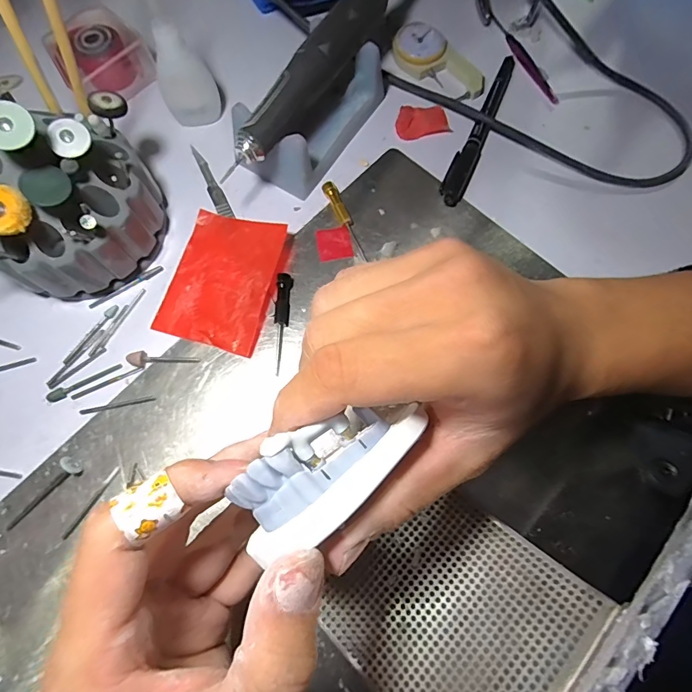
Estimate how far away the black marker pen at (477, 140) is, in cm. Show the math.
Edge pixels: (513, 59), (445, 205)
True size across the line of sight ~ 11.5 cm
Size in the image = sqrt((513 - 445)**2 + (205 - 59)**2) = 161 px
Focal length ~ 420 px
Depth = focal length * true size / size in the image = 420 * 11.5 / 161 = 30.0 cm
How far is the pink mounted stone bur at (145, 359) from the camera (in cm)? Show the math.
Edge pixels: (126, 359), (200, 359)
True size across the line of sight ~ 4.4 cm
Size in the image = 200 - 126 = 74 px
Depth = focal length * true size / size in the image = 420 * 4.4 / 74 = 25.0 cm
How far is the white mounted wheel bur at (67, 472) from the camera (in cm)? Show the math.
Edge pixels: (6, 526), (82, 466)
True size across the line of sight ~ 5.2 cm
Size in the image = sqrt((82 - 6)**2 + (526 - 466)**2) = 97 px
Depth = focal length * true size / size in the image = 420 * 5.2 / 97 = 22.5 cm
